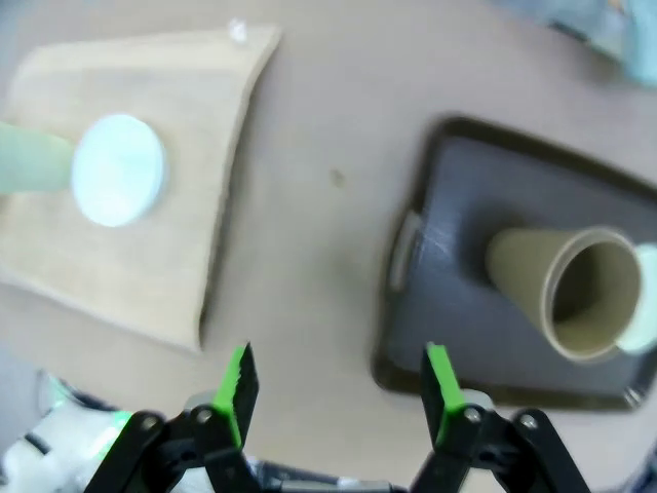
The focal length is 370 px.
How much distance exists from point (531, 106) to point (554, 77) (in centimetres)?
4.7

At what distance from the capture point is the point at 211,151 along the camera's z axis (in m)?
0.34

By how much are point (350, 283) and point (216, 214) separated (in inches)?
5.90

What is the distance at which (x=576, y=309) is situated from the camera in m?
0.29

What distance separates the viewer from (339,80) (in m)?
0.35

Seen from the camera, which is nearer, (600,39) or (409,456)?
(600,39)

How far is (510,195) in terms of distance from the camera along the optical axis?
1.068ft

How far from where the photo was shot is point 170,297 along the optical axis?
36.9cm

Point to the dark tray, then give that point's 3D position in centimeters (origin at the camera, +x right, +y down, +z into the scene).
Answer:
[452,205], at (12.6, -5.0, 34.1)

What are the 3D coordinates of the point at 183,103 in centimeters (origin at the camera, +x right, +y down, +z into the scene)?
(-14.0, -15.8, 34.3)

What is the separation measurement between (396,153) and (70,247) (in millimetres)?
382

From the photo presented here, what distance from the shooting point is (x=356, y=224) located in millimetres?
364

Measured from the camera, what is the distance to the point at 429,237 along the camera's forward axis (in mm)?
351

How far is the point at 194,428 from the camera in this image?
94mm

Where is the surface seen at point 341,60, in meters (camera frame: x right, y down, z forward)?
(0.021, -0.200, 0.343)

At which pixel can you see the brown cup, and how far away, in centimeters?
[565,289], 31.1 centimeters

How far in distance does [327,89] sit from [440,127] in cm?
11.8

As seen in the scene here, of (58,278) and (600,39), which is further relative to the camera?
(58,278)
